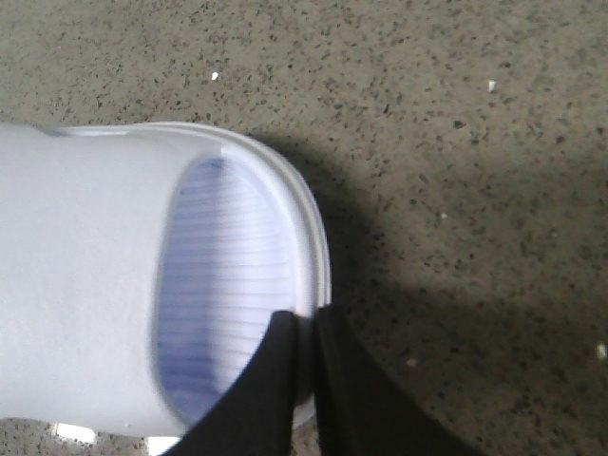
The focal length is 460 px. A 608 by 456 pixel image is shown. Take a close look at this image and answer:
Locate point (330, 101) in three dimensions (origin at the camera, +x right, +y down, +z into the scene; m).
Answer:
(0.009, -0.048, 0.190)

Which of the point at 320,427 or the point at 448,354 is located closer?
the point at 320,427

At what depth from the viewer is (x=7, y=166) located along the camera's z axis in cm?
15.0

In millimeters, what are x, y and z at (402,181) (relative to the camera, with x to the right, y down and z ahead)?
(33, -13, 164)

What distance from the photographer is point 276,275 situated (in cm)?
13.3

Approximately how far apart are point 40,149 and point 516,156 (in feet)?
0.504

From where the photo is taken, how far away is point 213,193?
0.478 ft

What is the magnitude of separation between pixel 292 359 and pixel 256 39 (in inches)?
6.87

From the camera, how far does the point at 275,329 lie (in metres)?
0.101

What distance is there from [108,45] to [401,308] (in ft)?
0.793

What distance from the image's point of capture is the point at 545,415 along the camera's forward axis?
0.410 feet

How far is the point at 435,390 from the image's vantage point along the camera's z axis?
0.140 metres

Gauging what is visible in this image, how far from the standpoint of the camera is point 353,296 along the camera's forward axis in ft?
0.528

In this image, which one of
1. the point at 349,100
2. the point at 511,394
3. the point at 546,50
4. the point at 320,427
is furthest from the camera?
the point at 349,100

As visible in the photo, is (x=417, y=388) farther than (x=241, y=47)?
No

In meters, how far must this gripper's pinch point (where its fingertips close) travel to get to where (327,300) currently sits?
0.012

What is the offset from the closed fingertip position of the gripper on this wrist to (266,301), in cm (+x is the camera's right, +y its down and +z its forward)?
(-1.3, -0.8, 1.6)

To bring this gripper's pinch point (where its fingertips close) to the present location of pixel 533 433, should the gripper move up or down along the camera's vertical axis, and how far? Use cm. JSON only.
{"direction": "down", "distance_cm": 2.6}

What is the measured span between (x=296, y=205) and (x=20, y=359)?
0.088 meters

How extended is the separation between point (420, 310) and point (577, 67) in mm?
90

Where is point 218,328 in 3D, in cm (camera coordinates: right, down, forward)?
(-2.6, 3.2, 13.7)

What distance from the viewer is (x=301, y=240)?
0.416 feet

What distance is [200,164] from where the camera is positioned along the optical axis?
14.8 centimetres

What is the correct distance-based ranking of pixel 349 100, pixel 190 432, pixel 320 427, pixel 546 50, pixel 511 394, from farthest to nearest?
1. pixel 349 100
2. pixel 546 50
3. pixel 511 394
4. pixel 320 427
5. pixel 190 432

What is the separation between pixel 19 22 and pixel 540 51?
37.2cm

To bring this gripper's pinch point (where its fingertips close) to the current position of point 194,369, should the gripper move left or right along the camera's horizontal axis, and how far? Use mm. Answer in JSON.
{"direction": "left", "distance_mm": 34}
